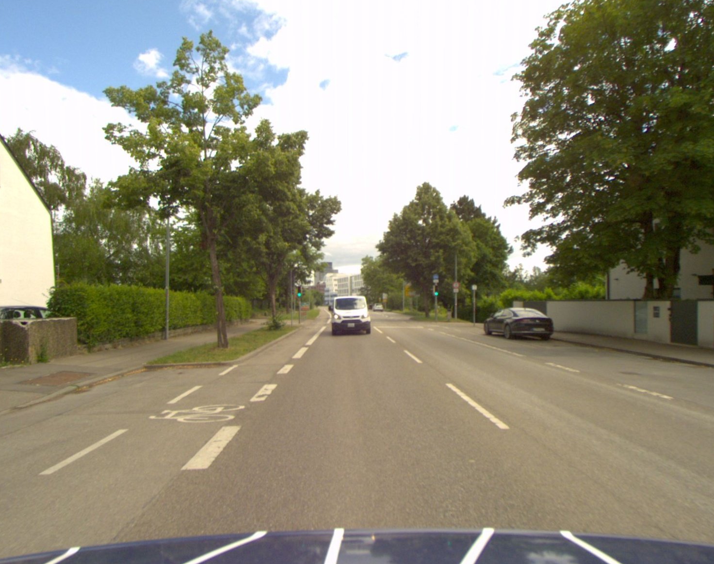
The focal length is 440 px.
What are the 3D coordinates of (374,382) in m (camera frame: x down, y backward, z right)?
(2.14, -9.24, 0.33)

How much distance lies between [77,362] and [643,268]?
19.3 m

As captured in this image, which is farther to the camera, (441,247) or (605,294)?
(441,247)

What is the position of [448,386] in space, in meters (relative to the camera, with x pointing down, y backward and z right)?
(2.08, -8.69, 1.78)

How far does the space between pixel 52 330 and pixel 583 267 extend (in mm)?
19015

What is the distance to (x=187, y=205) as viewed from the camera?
608 inches

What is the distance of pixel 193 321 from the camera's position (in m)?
21.4

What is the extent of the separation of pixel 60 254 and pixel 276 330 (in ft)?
55.3

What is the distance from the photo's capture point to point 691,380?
10.1 meters

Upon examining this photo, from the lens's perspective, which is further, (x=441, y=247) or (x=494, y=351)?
(x=441, y=247)

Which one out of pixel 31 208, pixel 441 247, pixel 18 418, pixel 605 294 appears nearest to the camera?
pixel 18 418

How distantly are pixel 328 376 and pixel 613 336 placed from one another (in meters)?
15.0

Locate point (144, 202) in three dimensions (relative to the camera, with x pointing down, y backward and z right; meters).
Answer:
(-2.55, -14.21, -6.93)

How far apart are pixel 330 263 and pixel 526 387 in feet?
167

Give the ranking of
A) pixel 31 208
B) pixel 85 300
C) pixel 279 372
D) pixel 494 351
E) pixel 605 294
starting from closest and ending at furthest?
pixel 279 372 → pixel 85 300 → pixel 494 351 → pixel 31 208 → pixel 605 294

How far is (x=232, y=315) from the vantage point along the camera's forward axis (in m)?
29.1

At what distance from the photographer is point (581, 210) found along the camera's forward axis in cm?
2004

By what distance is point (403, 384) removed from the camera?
29.5ft

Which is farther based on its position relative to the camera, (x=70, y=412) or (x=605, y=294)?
(x=605, y=294)

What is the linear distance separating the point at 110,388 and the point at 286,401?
4.48 m

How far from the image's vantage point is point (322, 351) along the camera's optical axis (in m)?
15.4

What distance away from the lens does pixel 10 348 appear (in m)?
10.4

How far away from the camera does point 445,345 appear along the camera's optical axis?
1741 cm
